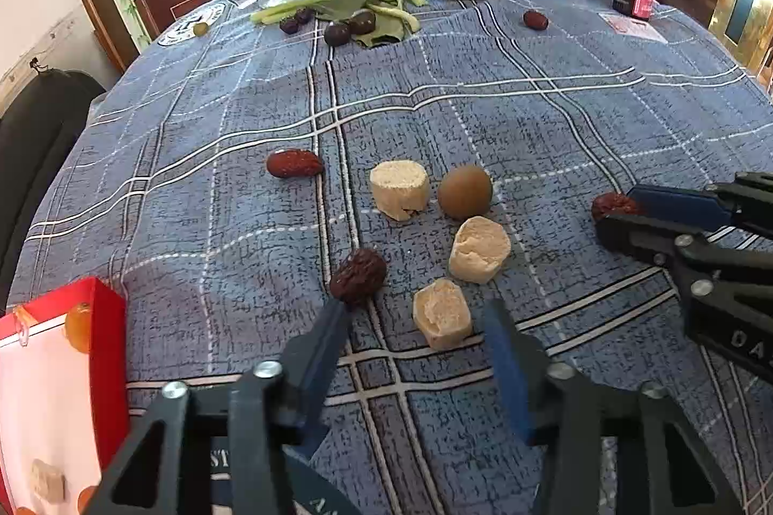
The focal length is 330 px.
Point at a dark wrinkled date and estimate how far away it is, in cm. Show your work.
Location: (358, 277)
Endpoints: (343, 263), (375, 293)
Apparent size = sqrt((375 - 343)**2 + (293 - 263)**2) = 44 px
Actual size ~ 1.7 cm
Depth = focal length * actual size / apparent size = 330 * 1.7 / 44 = 12.8 cm
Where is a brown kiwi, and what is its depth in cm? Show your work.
Location: (464, 191)
Endpoints: (438, 201), (492, 184)
Apparent size = sqrt((492 - 438)**2 + (201 - 184)**2) = 57 px
Actual size ~ 2.5 cm
Depth = focal length * actual size / apparent size = 330 * 2.5 / 57 = 14.5 cm
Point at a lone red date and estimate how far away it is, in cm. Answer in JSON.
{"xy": [535, 20], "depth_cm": 25.1}
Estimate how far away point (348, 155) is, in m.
0.177
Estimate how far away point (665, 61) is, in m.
0.235
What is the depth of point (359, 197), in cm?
16.0
